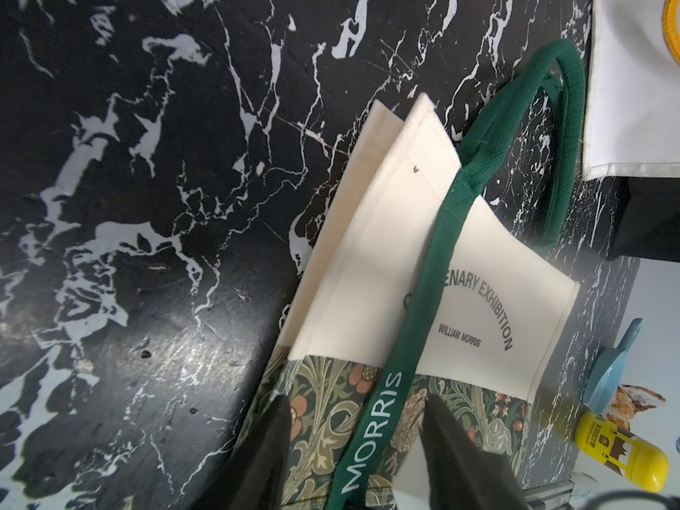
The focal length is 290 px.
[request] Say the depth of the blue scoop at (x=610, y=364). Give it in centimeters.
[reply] 54.3
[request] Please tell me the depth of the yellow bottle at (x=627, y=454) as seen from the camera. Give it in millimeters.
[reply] 498
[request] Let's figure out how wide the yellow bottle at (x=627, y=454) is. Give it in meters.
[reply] 0.070
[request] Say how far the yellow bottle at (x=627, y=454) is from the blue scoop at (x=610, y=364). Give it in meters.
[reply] 0.138
